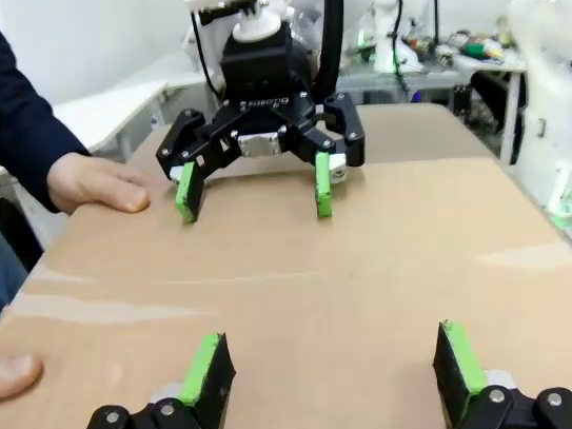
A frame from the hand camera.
point <363, 253> distance from viewpoint: 21 cm
point <315, 368> distance from viewpoint: 15 cm
point <457, 326> distance from viewpoint: 12 cm
point <173, 223> distance from viewpoint: 25 cm
point <518, 120> distance from viewpoint: 174 cm
point <33, 169> distance from viewpoint: 30 cm
line length point <173, 223> to point <457, 326>: 19 cm
